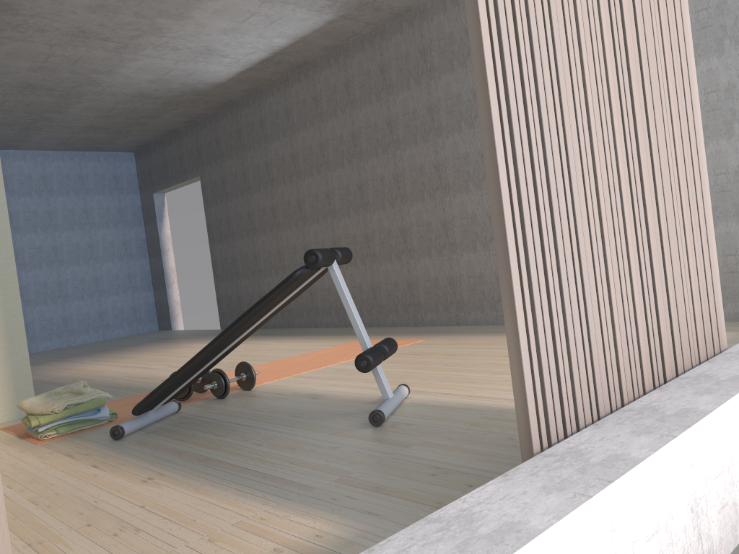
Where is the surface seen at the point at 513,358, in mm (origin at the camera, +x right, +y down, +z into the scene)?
(293, 167, 1303)

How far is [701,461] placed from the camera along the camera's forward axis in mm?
1300

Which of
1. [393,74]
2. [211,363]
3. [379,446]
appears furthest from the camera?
[393,74]

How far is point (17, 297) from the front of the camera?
12.6 feet

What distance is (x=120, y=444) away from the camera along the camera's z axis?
2.84m

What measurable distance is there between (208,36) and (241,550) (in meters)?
4.94

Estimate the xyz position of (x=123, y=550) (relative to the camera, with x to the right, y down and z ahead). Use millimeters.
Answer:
(-646, 718, 1682)

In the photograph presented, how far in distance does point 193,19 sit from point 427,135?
2137mm

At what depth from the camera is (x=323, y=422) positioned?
277 centimetres

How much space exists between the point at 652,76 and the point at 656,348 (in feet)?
2.45

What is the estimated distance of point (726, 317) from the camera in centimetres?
398

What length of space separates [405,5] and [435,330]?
277 centimetres

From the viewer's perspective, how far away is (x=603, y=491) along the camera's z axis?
3.36 feet

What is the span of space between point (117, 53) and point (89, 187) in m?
4.20

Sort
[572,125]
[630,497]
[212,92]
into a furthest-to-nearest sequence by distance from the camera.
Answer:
1. [212,92]
2. [572,125]
3. [630,497]

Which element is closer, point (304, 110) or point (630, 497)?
point (630, 497)

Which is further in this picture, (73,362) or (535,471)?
(73,362)

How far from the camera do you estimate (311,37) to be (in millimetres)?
5895

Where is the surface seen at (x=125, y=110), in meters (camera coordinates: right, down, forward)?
(-2.86, -1.95, 7.49)

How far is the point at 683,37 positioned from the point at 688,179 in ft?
1.44

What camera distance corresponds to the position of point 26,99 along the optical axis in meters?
6.60

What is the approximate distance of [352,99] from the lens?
20.3 feet

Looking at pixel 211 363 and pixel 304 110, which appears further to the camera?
pixel 304 110
